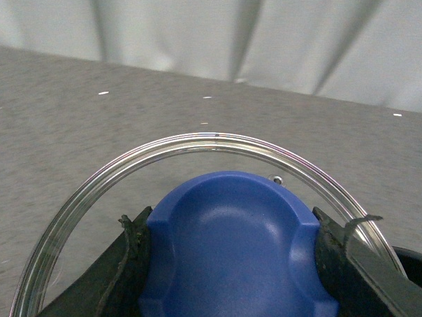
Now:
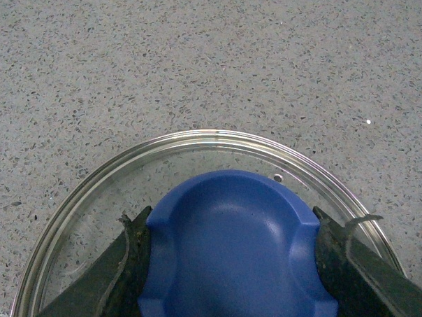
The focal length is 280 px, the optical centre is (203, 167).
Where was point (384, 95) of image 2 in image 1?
hidden
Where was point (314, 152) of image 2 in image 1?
hidden
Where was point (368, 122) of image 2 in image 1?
hidden
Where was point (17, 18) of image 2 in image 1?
out of view
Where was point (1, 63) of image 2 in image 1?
out of view
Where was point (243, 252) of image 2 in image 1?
moved
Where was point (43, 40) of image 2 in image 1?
out of view
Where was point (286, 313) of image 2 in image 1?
on the gripper
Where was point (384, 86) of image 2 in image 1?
hidden
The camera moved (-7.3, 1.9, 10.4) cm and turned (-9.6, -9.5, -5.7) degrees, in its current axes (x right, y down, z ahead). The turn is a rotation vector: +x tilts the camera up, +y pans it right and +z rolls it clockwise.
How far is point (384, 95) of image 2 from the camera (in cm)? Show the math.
Same point in image 1: hidden, so can't triangulate
Depth by eye ≈ 18.5 cm
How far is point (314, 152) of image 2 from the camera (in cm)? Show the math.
Same point in image 1: hidden, so can't triangulate
Depth by eye ≈ 16.3 cm
